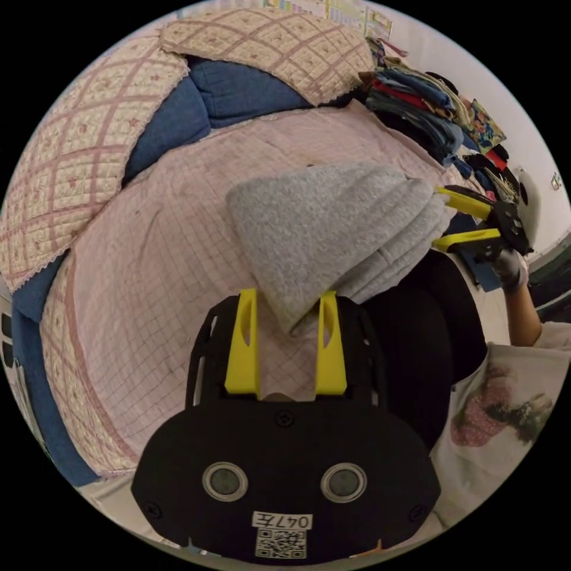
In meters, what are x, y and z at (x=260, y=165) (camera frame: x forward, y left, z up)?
(0.419, 0.079, 0.380)

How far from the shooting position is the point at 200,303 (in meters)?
0.311

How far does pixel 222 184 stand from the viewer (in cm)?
39.5

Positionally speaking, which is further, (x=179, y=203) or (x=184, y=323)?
(x=179, y=203)

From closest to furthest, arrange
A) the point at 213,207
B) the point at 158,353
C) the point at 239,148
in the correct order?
the point at 158,353, the point at 213,207, the point at 239,148

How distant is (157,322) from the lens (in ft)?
0.955

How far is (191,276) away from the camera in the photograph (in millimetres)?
319

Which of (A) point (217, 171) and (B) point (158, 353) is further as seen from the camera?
(A) point (217, 171)

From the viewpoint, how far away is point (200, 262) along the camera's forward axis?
32.7cm

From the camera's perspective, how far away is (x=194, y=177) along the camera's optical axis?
15.88 inches

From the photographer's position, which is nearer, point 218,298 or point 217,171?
point 218,298

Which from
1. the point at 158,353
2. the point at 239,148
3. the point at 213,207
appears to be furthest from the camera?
the point at 239,148

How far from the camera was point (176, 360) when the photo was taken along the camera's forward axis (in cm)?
27.8

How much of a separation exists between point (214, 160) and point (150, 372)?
0.636 metres

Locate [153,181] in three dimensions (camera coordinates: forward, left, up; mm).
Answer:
(382, 450, 369)

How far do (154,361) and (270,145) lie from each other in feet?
2.368

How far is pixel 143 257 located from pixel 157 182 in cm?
28.8

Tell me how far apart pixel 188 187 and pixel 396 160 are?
80.9cm

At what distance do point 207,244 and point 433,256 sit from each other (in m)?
0.603

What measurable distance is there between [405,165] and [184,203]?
86.6 cm

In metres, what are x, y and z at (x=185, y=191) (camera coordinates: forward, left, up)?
(0.385, 0.294, 0.289)

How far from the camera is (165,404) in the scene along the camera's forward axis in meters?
0.250

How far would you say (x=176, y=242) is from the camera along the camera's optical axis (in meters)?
0.335
